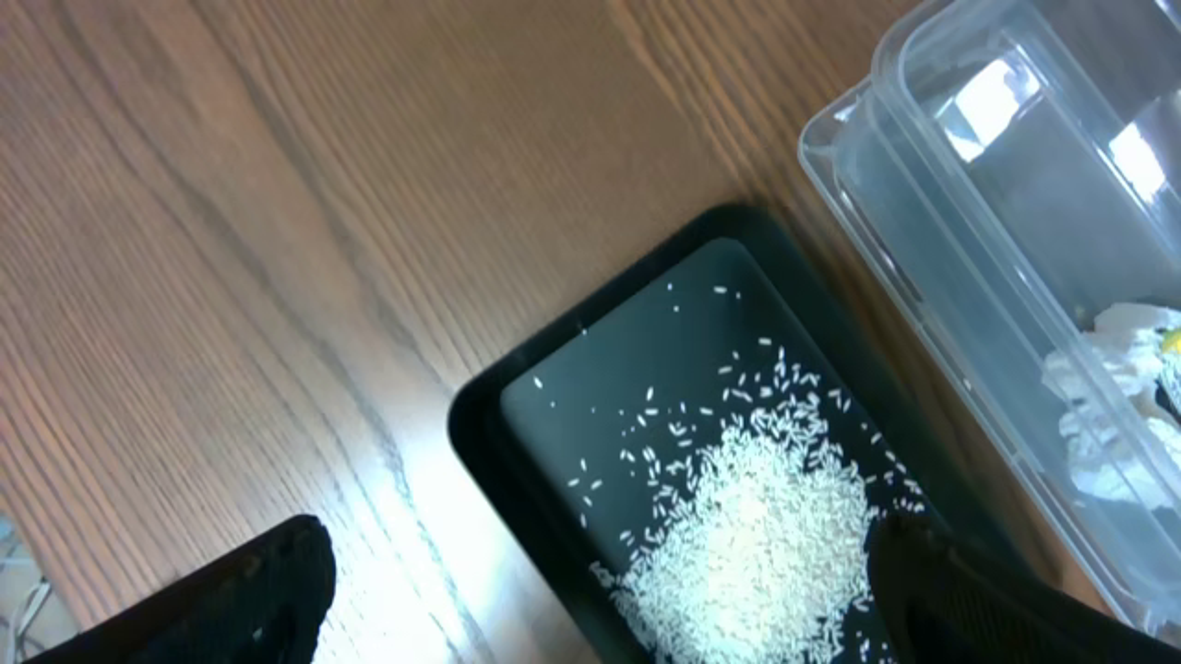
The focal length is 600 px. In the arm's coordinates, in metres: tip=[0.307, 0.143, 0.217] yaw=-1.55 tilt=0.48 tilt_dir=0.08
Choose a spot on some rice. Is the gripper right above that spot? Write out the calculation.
Rice: at (757, 535)
Going straight down, the gripper lands at: (606, 407)
Offset right in the picture ≈ 0.081 m
Offset up in the picture ≈ -0.067 m
Picture right, in the arm's axes = (cos(yaw), sin(yaw)) = (cos(-1.55), sin(-1.55)) = (0.021, -1.000)
Picture up, in the arm's axes = (-sin(yaw), cos(yaw)) = (1.000, 0.021)
Move = offset right · picture right + offset up · picture up = 0.081 · (0.021, -1.000) + (-0.067) · (1.000, 0.021) = (-0.065, -0.082) m
Goal = tip + move = (0.307, 0.143) + (-0.065, -0.082) = (0.242, 0.061) m
Length of the move = √((-0.065)² + (-0.082)²) = 0.105 m
Lined up (within 0.02 m)? 0.105 ≥ 0.02, so no
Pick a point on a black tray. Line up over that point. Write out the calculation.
Black tray: at (499, 434)
Going straight down, the gripper lands at: (606, 407)
Offset right in the picture ≈ -0.058 m
Offset up in the picture ≈ -0.016 m
Picture right, in the arm's axes = (cos(yaw), sin(yaw)) = (cos(-1.55), sin(-1.55)) = (0.021, -1.000)
Picture up, in the arm's axes = (-sin(yaw), cos(yaw)) = (1.000, 0.021)
Move = offset right · picture right + offset up · picture up = -0.058 · (0.021, -1.000) + (-0.016) · (1.000, 0.021) = (-0.017, 0.058) m
Goal = tip + move = (0.307, 0.143) + (-0.017, 0.058) = (0.290, 0.201) m
Length of the move = √((-0.017)² + 0.058²) = 0.060 m
Lined up before moving (within 0.02 m)? 0.060 ≥ 0.02, so no
